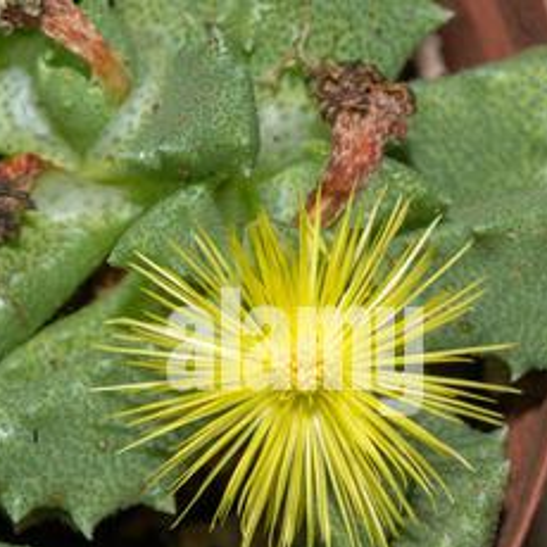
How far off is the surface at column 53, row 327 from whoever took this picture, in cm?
14.3cm.
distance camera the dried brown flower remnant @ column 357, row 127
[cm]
13.6cm.
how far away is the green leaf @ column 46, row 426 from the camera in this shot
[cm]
13.9cm.
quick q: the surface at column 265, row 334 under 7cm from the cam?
No.
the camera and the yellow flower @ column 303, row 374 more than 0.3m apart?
No.
